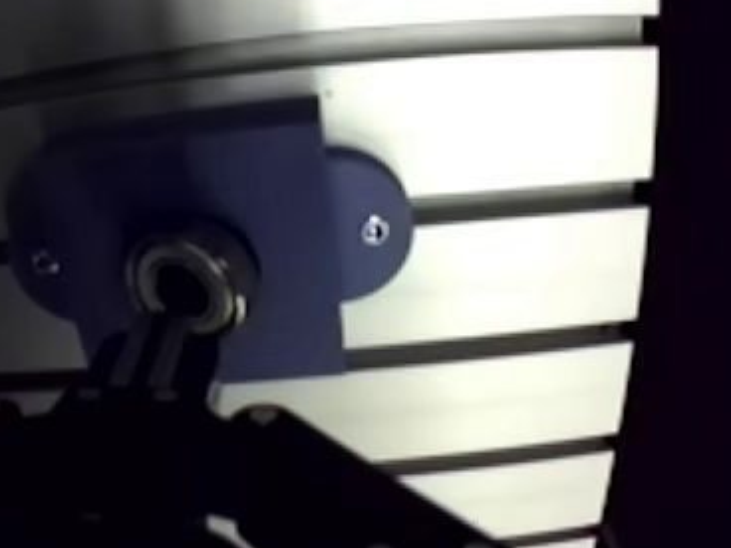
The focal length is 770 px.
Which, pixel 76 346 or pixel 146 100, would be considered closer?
pixel 146 100

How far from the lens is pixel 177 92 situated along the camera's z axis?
19.9cm

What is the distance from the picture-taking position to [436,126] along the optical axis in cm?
20.8

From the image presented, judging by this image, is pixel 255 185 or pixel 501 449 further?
pixel 501 449

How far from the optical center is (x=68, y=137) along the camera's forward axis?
19.2cm

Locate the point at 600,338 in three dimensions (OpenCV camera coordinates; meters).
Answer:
(0.081, 0.022, 0.251)

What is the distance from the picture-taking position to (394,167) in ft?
0.701

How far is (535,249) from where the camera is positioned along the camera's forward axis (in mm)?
229

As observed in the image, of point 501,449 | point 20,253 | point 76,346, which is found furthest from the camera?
point 501,449

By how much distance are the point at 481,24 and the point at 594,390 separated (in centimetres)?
13.1

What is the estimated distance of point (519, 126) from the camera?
0.687 feet

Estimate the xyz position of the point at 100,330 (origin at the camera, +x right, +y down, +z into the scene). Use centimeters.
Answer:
(-7.3, 1.6, 20.3)

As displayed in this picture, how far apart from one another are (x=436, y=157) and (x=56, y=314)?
12.2 centimetres

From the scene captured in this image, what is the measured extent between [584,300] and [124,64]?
15.8 centimetres

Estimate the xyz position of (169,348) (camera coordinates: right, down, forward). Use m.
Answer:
(-0.041, 0.016, 0.157)

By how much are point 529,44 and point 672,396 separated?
1.461 meters

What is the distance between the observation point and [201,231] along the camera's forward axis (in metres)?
0.185

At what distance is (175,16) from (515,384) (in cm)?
15.9

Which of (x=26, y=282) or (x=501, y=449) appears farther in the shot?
(x=501, y=449)

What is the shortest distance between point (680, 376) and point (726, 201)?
387 mm

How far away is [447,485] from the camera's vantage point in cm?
27.5

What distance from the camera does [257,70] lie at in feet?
0.654

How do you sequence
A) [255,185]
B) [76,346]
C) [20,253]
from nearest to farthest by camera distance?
[255,185] → [20,253] → [76,346]
